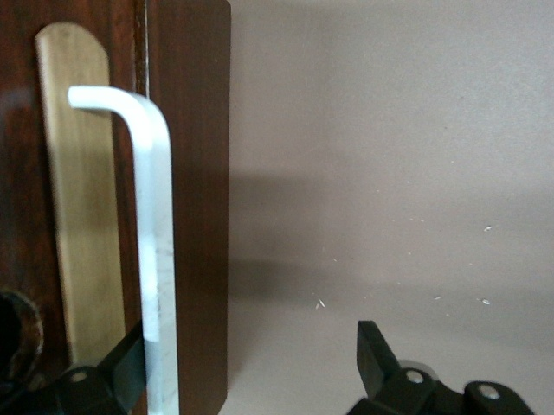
Give me the side offset to the handle, measured from the fingertips.
Left 1.4 inches.

Say whether the brass plate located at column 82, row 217 is less than 1.8 inches from the pincer tips.
No.

For the handle, give the up-or-down offset from the gripper's boresight in the wrist image.
Up 2.1 inches.

